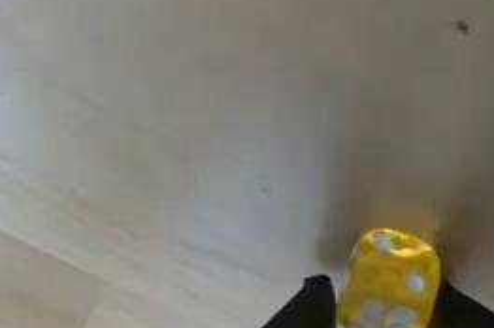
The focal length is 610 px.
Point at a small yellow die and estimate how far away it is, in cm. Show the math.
Location: (387, 300)
Opposite edges: (350, 276), (435, 301)
Size in pixels = √((435 - 350)² + (301 - 276)²) = 89 px
Actual size ≈ 1.4 cm
Depth = focal length × actual size / size in pixels = 610 × 1.4 / 89 = 9.6 cm
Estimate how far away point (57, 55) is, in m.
0.088
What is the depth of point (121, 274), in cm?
12.4
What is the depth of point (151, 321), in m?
0.135
